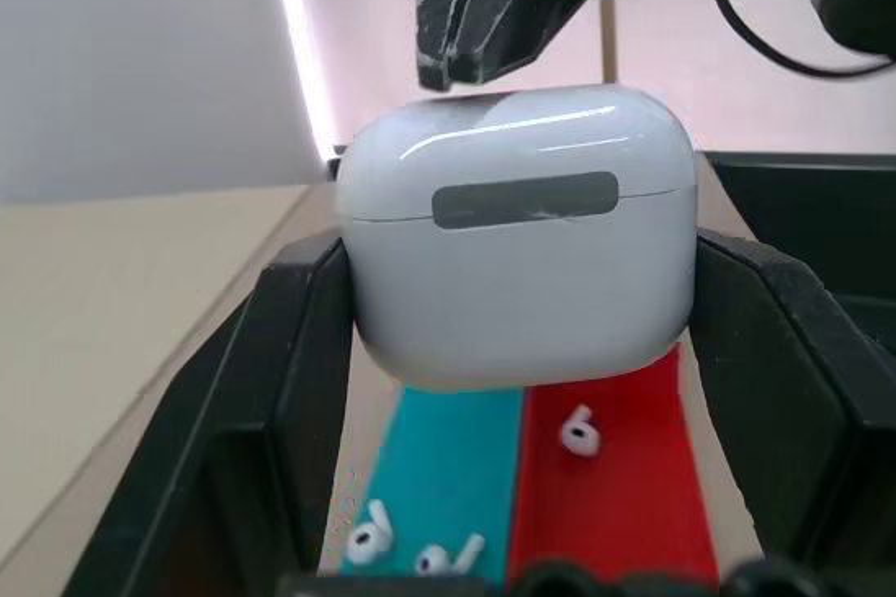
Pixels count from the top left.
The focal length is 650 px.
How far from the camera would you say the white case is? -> About 0.088 metres.
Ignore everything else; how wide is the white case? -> About 0.049 metres.
